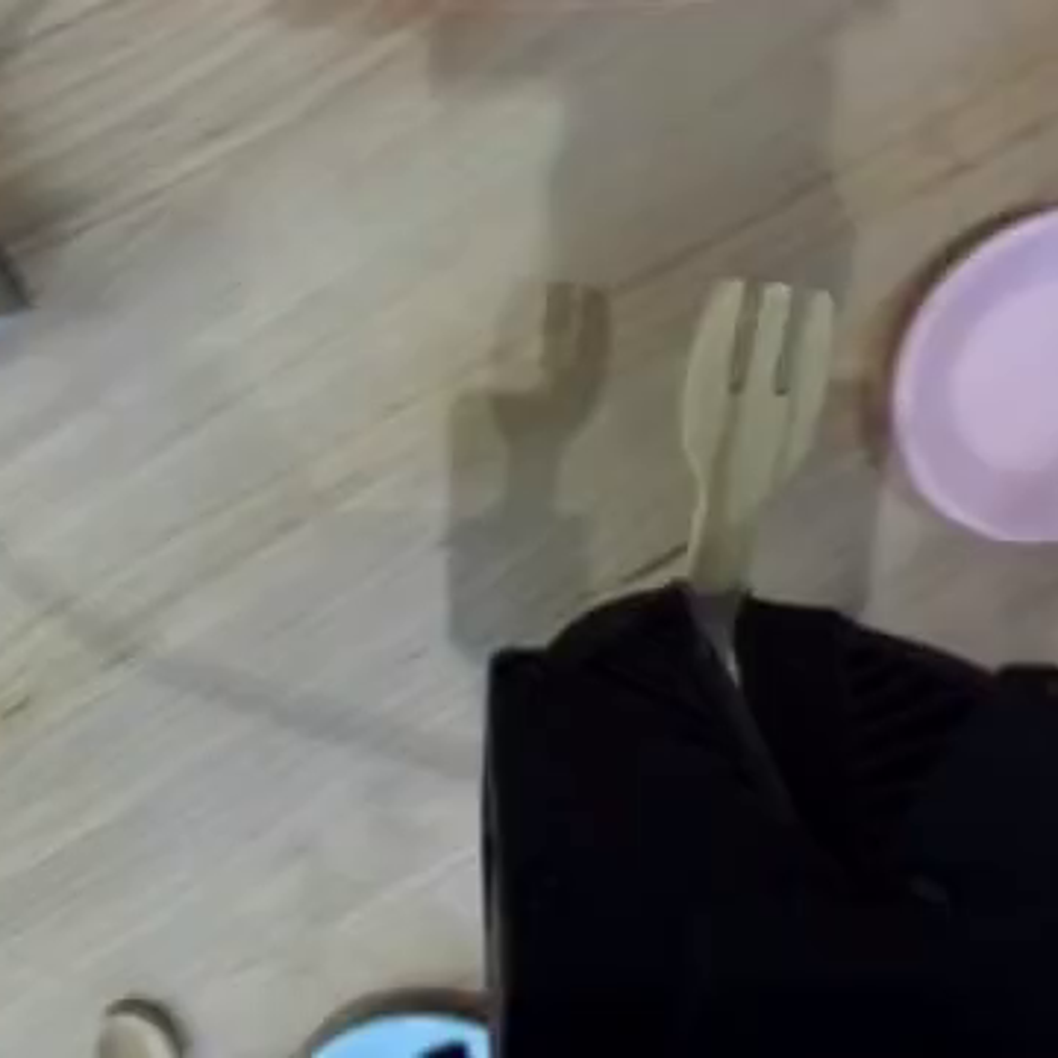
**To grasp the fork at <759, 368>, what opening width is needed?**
2.3 cm

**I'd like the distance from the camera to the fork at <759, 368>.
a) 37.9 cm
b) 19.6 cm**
b

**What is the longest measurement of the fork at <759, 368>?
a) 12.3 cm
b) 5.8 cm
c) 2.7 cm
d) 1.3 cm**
b

